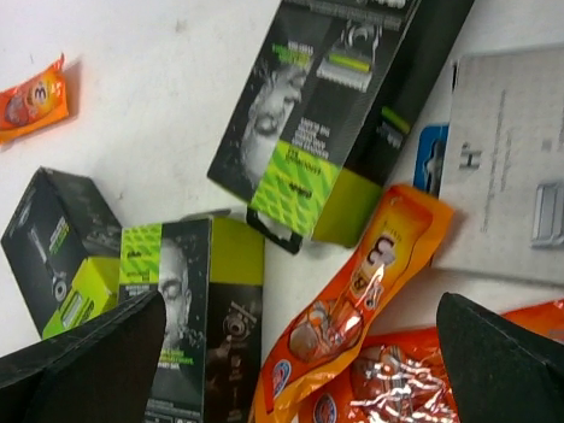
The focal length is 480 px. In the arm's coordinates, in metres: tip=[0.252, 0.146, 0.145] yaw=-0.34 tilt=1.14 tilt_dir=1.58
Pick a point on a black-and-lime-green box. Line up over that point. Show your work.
Black-and-lime-green box: at (60, 242)
Going straight down, the gripper lands at: (452, 301)
Error right in the image ≈ -0.319 m
Error up in the image ≈ 0.051 m
Image right, in the arm's axes = (cos(yaw), sin(yaw)) = (cos(-0.34), sin(-0.34)) = (0.943, -0.333)
Image up, in the arm's axes = (-sin(yaw), cos(yaw)) = (0.333, 0.943)
Move = error right × image right + error up × image up = -0.319 × (0.943, -0.333) + 0.051 × (0.333, 0.943) = (-0.284, 0.154) m
New position = tip + move = (0.252, 0.146) + (-0.284, 0.154) = (-0.032, 0.300) m
Length of the move = √((-0.284)² + 0.154²) = 0.323 m
Lined up already (within 0.02 m)? 0.323 ≥ 0.02, so no
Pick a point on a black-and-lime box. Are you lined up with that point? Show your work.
Black-and-lime box: at (369, 19)
Going straight down, the gripper lands at: (452, 301)
Error right in the image ≈ -0.020 m
Error up in the image ≈ 0.152 m
Image right, in the arm's axes = (cos(yaw), sin(yaw)) = (cos(-0.34), sin(-0.34)) = (0.943, -0.333)
Image up, in the arm's axes = (-sin(yaw), cos(yaw)) = (0.333, 0.943)
Move = error right × image right + error up × image up = -0.020 × (0.943, -0.333) + 0.152 × (0.333, 0.943) = (0.032, 0.150) m
New position = tip + move = (0.252, 0.146) + (0.032, 0.150) = (0.284, 0.296) m
Length of the move = √(0.032² + 0.150²) = 0.153 m
Lined up (within 0.02 m)? 0.153 ≥ 0.02, so no
